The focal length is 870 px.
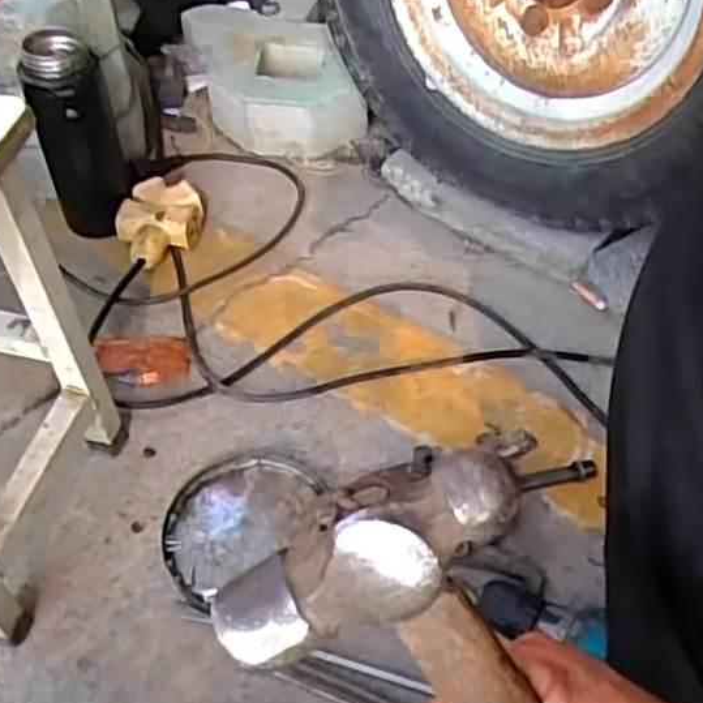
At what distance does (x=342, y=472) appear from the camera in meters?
0.790

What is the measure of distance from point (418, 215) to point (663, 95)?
303 mm

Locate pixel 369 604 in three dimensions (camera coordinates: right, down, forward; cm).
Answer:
(0.6, 8.4, 28.8)

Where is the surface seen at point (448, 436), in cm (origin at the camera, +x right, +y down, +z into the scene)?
(9.1, 8.0, 81.8)

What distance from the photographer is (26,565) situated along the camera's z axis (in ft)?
2.412

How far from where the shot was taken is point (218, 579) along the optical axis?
0.726 m

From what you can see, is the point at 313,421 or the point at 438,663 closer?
the point at 438,663

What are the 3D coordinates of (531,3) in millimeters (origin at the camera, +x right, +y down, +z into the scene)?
(172, -333, 824)

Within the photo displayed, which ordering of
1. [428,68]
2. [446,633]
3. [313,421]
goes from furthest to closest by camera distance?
[428,68], [313,421], [446,633]

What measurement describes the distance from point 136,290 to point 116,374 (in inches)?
4.03

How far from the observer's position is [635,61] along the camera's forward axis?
0.809 m

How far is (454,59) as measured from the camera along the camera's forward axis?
90.7cm

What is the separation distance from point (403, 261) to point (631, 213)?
24.5 centimetres

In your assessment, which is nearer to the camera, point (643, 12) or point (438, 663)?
point (438, 663)

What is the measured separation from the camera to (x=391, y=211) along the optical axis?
99.6 cm

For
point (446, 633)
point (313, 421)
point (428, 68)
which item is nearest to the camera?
point (446, 633)

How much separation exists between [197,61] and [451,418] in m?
0.602

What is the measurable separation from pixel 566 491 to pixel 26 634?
1.519 ft

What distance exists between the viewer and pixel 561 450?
810 mm

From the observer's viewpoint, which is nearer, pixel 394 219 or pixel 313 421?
pixel 313 421

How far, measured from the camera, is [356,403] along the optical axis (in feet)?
2.733

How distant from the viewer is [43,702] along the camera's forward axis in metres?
0.668

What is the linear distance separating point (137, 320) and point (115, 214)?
119mm
